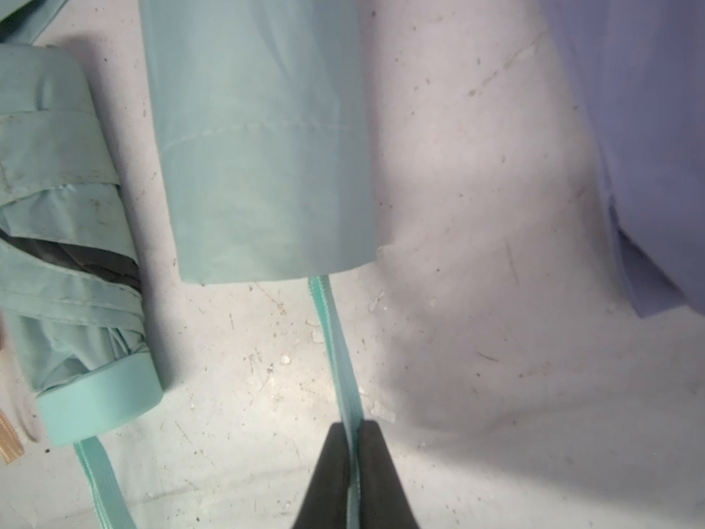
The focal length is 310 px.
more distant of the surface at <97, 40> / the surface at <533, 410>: the surface at <97, 40>
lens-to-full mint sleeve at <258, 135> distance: 7.9 centimeters
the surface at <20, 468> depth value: 19.6 centimeters
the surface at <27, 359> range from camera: 13.4 centimeters
